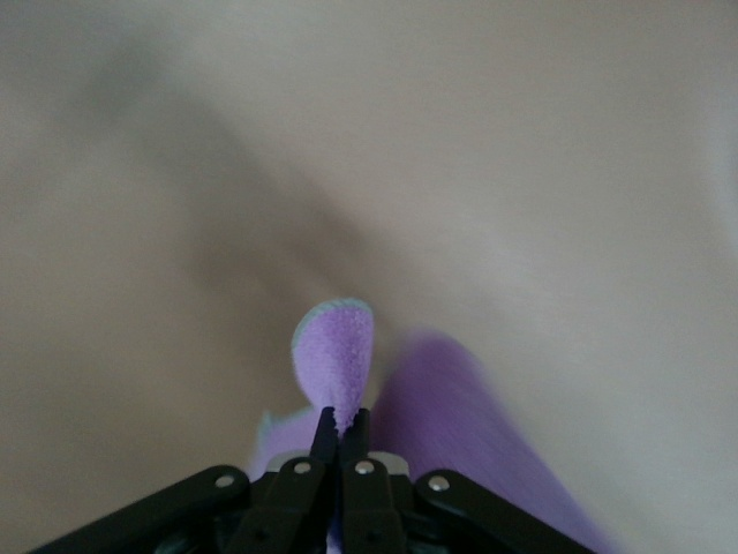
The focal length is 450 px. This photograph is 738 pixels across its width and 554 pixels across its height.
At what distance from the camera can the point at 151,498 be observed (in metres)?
0.104

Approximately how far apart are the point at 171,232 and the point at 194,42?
13.6 cm

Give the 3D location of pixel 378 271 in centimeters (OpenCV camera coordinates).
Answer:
(0.5, -0.8, 36.4)

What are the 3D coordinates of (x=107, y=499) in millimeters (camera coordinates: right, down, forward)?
(-247, 203, 414)

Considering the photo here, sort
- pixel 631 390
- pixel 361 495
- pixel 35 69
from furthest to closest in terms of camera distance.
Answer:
pixel 631 390, pixel 35 69, pixel 361 495

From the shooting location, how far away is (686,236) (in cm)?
37.3

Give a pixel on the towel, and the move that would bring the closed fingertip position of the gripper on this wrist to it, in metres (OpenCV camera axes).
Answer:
(341,352), offset (-0.002, -0.035, 0.009)

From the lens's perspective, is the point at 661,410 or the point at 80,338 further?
the point at 661,410

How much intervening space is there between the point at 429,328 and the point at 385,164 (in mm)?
141

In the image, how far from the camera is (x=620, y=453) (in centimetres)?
44.0

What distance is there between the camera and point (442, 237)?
14.12 inches

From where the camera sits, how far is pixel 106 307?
35.7 centimetres

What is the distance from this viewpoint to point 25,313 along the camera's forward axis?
354mm

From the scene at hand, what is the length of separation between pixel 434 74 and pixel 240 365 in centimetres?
27.8

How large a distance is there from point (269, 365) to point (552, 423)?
10.63 inches

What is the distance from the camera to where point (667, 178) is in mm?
357

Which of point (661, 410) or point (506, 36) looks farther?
point (661, 410)

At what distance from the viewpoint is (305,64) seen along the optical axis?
313mm
